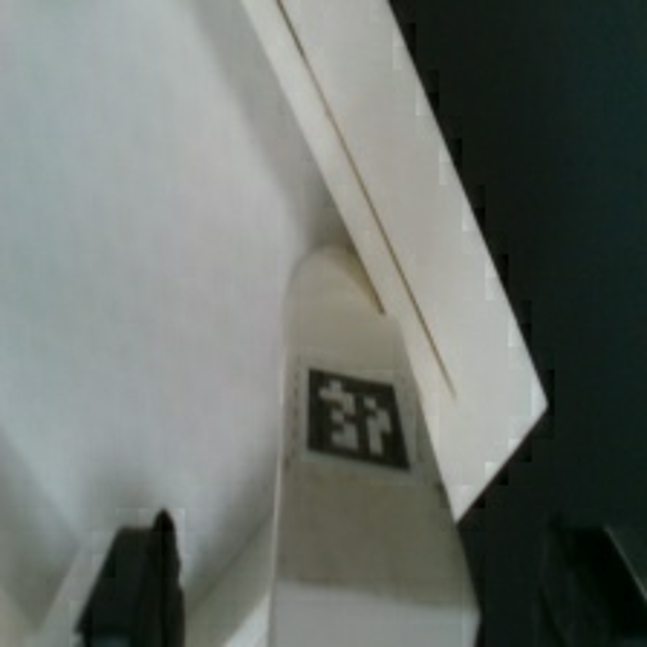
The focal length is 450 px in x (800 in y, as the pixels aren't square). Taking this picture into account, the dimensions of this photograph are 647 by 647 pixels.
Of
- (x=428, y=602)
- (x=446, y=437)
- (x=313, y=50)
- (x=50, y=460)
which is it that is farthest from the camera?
(x=50, y=460)

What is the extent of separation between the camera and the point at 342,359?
112 mm

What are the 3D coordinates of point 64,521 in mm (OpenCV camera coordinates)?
(-99, 43, 172)

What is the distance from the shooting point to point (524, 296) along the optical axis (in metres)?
0.162

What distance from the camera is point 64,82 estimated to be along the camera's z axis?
140 millimetres

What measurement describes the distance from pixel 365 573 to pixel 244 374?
0.325 ft

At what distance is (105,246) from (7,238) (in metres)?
0.031

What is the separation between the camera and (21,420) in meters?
0.163

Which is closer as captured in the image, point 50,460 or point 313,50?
point 313,50

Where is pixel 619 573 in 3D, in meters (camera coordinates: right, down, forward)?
(0.047, 0.023, 0.074)

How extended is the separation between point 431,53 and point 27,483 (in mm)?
166

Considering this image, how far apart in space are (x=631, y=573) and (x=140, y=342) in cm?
14.4

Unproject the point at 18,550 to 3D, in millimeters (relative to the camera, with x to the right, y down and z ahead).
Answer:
(-118, 50, 174)

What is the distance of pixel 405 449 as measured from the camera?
92 mm

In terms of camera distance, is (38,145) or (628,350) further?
(628,350)

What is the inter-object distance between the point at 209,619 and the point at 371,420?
0.340 ft

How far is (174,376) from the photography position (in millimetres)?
162

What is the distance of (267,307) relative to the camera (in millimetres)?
158

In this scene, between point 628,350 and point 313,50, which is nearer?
point 313,50

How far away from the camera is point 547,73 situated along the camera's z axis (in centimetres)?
14.7

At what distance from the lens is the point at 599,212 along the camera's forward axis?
157 millimetres

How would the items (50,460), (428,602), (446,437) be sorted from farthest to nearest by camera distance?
(50,460)
(446,437)
(428,602)

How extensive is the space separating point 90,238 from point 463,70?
12.5 centimetres
